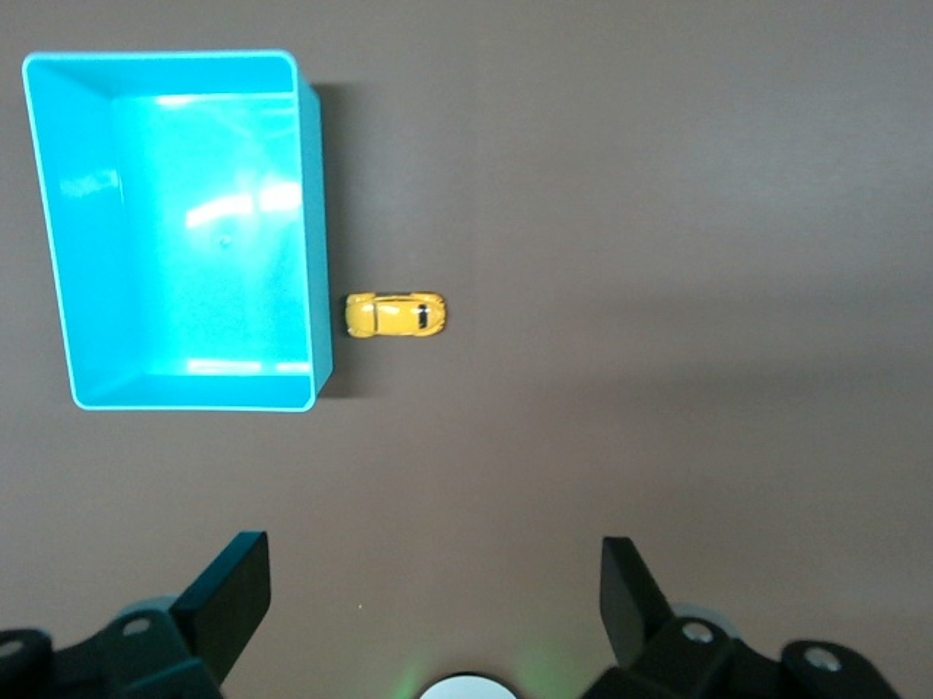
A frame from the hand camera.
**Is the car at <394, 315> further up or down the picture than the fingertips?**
Up.

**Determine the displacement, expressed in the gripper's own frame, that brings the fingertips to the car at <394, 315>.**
2.8 in to the left; 2.6 in up; 17.2 in forward.

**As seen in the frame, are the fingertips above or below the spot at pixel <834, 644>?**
Above.

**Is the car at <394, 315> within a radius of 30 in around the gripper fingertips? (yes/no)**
Yes.

